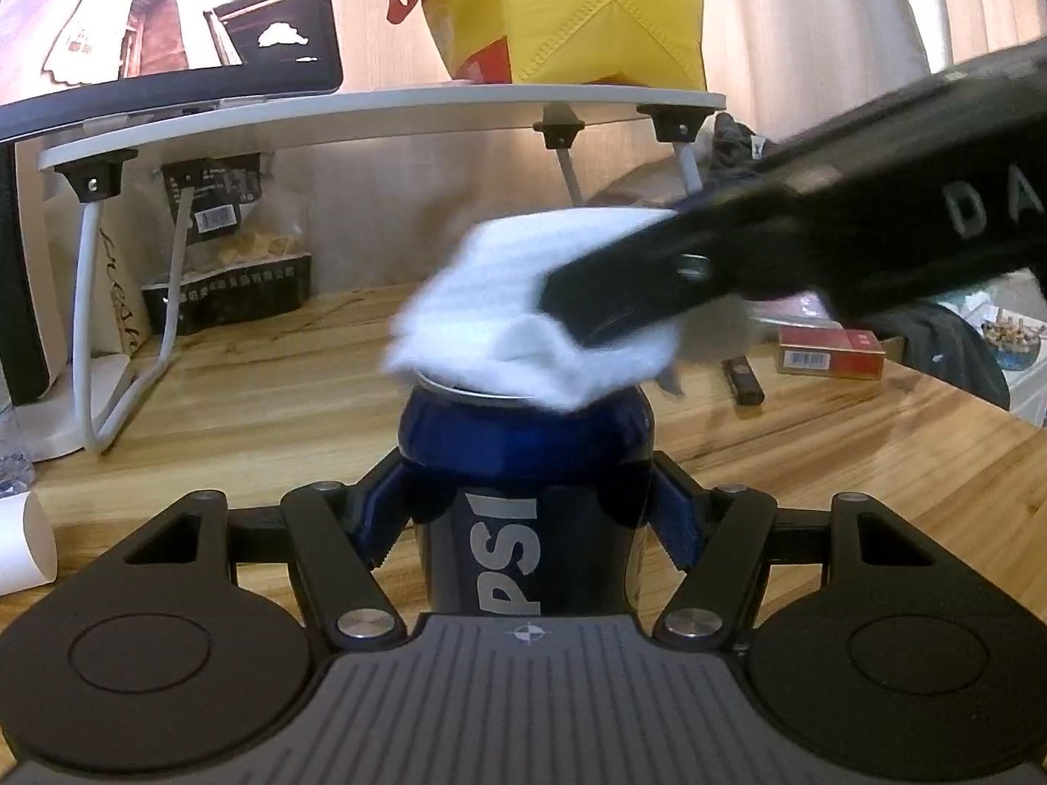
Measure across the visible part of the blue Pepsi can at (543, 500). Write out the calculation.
Physical size ≈ 5.2 cm
Opposite edges: (408, 494), (644, 505)
Apparent size = sqrt((644 - 408)^2 + (505 - 494)^2) = 236 px
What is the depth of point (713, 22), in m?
0.767
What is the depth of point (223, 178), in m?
0.601
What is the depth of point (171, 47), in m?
0.252
